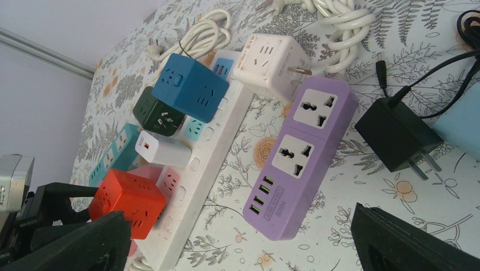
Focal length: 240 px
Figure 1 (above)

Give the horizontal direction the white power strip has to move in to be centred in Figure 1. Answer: right
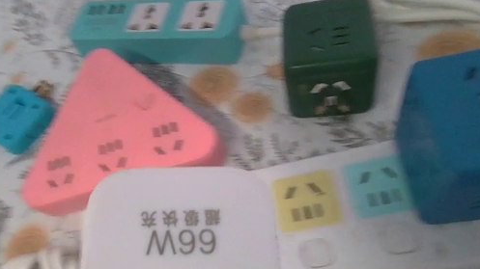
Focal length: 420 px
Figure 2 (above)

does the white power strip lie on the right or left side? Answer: right
